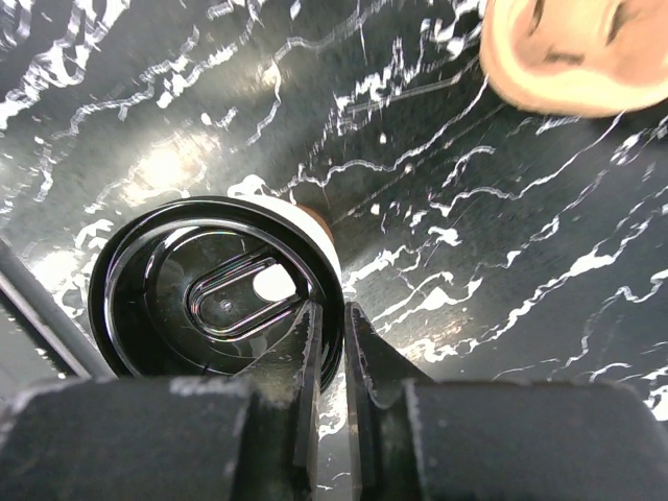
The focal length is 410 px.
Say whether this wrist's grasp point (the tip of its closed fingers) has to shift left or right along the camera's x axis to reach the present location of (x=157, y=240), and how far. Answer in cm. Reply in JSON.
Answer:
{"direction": "left", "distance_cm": 6.1}

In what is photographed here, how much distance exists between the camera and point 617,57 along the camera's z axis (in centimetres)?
22.8

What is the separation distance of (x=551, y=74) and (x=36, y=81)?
1.130 ft

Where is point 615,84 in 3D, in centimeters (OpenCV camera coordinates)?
(13.9, -8.6, 20.3)

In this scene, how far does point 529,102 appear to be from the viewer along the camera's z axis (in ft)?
0.724

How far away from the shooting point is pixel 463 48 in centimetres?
26.5

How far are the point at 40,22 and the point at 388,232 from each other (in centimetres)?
28.9

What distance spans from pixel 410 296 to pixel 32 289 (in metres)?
0.310

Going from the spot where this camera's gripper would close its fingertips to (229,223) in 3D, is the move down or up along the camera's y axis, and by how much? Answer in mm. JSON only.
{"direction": "up", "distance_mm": 30}

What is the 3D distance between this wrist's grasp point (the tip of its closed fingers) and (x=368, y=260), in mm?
156

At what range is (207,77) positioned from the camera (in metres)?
0.284

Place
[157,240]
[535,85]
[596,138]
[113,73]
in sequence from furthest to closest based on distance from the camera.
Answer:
[113,73]
[596,138]
[535,85]
[157,240]

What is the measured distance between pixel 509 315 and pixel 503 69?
17.4 cm

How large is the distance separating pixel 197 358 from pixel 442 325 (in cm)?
19.6

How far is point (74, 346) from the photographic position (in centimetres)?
34.5

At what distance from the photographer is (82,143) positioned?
0.303 m

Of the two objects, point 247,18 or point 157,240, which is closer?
point 157,240

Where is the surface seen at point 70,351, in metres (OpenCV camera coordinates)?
(-0.229, 0.083, 0.347)

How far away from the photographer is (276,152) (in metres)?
0.291

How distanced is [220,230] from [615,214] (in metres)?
0.268

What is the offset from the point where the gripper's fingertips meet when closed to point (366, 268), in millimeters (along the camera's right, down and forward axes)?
(23, -9, 154)

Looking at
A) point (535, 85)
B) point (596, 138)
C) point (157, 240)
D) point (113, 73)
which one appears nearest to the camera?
point (157, 240)

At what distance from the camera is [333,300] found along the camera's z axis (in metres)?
0.146

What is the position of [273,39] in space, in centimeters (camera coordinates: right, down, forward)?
(-4.3, -14.6, 27.4)

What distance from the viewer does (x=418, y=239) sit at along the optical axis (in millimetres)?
295
